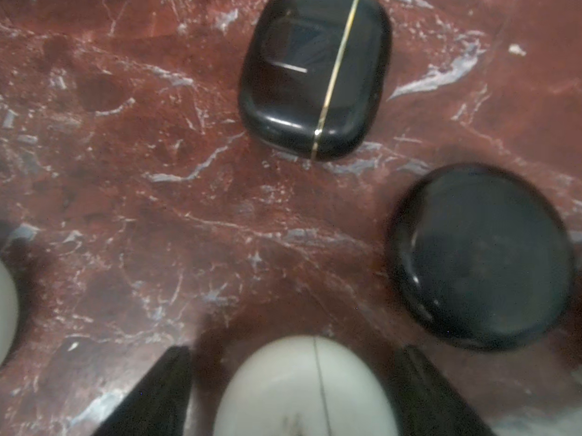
Query: What is the current distance between the fingertips and the white case at 307,407 (cm)? Round it.
Result: 2 cm.
